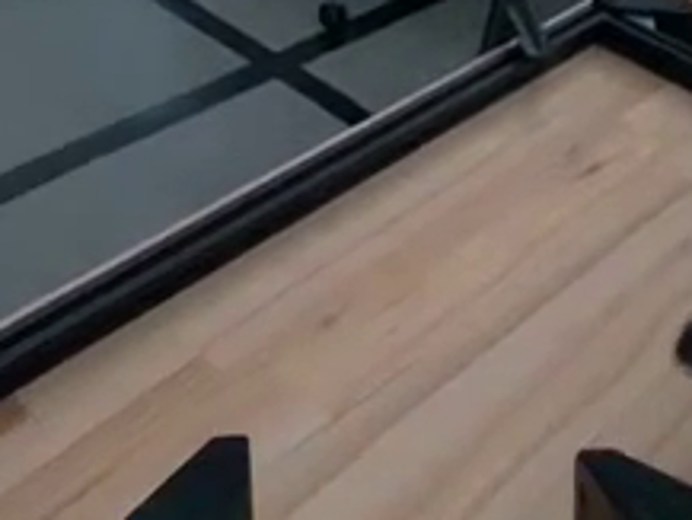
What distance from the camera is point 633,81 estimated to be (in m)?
0.736

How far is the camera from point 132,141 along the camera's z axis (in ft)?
6.732

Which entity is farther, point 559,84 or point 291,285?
point 559,84

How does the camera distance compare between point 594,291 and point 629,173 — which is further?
point 629,173

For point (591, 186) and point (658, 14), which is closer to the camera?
point (591, 186)

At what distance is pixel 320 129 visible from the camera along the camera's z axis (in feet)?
7.065

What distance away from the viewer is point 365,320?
20.74 inches

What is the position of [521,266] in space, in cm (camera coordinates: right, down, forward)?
(9.8, 0.4, 57.2)

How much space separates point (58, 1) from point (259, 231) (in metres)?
2.029

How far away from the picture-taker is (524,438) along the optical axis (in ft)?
1.569

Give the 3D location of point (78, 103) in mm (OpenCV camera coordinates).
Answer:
(-541, -314, 2133)

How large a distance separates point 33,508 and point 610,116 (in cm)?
45.7

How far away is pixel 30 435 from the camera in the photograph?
452 mm

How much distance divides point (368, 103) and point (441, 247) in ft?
5.527

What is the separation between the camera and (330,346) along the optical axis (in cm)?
51.1

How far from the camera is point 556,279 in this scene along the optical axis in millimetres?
566

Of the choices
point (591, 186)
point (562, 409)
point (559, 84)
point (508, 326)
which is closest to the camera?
point (562, 409)

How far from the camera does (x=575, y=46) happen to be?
0.748 metres

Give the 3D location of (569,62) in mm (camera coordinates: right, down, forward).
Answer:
(160, -141, 745)

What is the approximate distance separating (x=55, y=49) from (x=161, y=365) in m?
1.921

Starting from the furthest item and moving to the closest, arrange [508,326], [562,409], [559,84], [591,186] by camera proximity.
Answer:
1. [559,84]
2. [591,186]
3. [508,326]
4. [562,409]

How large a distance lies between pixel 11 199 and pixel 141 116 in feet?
1.150

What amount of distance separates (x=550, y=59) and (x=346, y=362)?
324 mm
